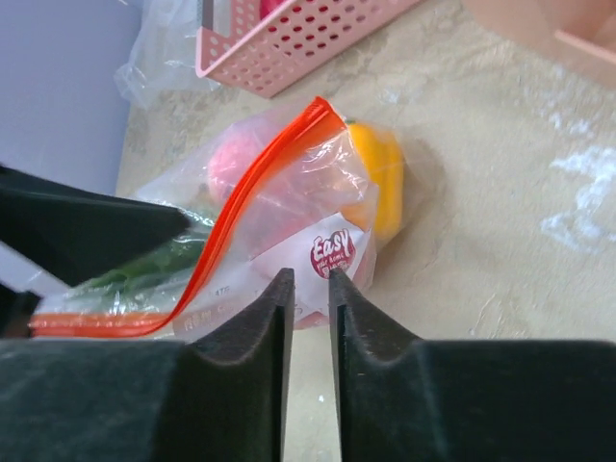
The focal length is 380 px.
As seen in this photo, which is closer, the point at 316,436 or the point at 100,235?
the point at 100,235

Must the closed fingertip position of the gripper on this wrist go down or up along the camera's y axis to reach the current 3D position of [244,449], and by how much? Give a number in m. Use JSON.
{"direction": "down", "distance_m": 0.018}

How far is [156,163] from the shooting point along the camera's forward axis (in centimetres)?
61.8

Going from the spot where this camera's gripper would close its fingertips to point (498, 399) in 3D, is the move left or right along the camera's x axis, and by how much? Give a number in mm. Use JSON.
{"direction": "right", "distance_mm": 16}

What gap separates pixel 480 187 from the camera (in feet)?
0.830

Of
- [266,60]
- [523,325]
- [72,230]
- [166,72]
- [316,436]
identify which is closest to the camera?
[72,230]

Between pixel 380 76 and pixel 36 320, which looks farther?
pixel 380 76

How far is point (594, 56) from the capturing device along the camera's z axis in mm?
187

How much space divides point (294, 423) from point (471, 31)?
35.1cm

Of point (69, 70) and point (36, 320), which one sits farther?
point (69, 70)

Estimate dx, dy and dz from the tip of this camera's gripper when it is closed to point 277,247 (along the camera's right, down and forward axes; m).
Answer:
(-0.018, -0.010, 0.043)

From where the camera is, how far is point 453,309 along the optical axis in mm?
254

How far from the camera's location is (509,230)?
0.778ft

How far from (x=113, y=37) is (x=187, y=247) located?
787mm

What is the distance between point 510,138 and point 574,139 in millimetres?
36

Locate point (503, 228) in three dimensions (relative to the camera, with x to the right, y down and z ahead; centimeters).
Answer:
(12.1, -0.5, 24.0)

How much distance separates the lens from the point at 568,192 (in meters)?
0.218

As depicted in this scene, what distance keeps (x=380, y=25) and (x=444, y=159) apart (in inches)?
5.60

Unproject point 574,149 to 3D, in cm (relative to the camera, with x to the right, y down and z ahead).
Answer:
(15.2, -5.1, 21.9)

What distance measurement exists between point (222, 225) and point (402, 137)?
0.611ft

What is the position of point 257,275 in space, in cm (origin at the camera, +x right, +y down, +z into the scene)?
(-2.9, 2.0, 19.1)

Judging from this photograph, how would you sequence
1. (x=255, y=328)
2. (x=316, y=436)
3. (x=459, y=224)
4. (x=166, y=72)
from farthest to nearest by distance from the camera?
(x=166, y=72) > (x=316, y=436) > (x=459, y=224) > (x=255, y=328)

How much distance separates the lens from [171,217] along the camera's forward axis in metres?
0.176

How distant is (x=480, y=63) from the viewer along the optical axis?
265mm

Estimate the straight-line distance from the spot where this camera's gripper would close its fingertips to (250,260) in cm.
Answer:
5.1

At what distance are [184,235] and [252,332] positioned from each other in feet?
0.371

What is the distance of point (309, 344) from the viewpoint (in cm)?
33.8
